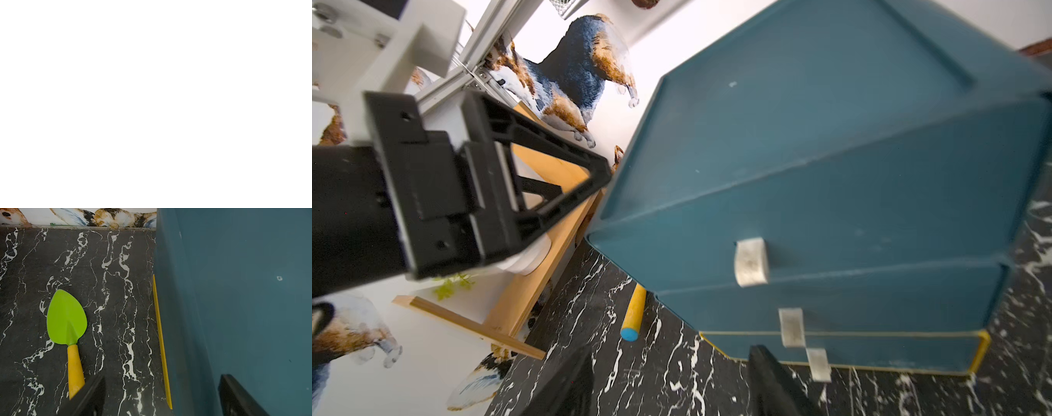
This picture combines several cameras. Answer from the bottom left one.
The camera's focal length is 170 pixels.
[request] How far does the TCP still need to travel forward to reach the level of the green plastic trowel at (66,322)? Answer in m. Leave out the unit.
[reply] 0.199
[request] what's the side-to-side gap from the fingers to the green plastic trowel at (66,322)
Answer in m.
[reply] left by 0.188
